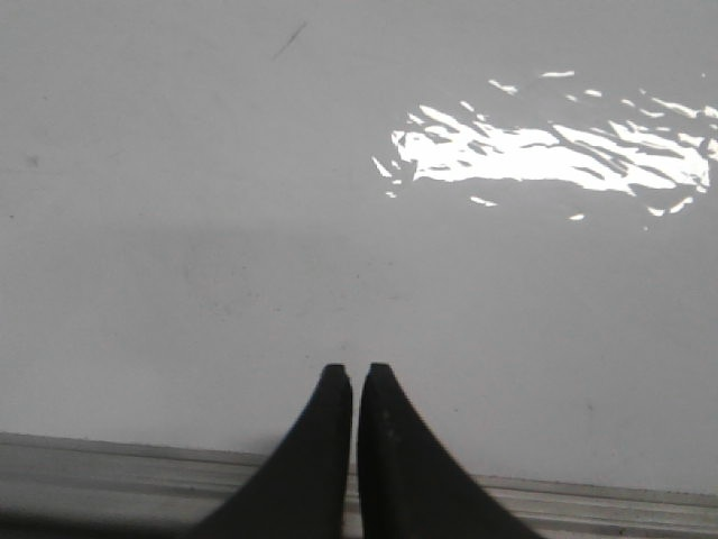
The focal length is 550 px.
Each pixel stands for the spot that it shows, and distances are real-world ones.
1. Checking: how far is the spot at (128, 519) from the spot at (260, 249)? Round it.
Approx. 3 inches
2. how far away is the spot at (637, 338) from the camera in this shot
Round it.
Approx. 6 inches
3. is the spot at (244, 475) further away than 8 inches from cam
Nope
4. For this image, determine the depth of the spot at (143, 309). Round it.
Approx. 6 inches
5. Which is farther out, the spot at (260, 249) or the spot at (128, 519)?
The spot at (260, 249)
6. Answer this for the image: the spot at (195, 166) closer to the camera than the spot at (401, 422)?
Nope
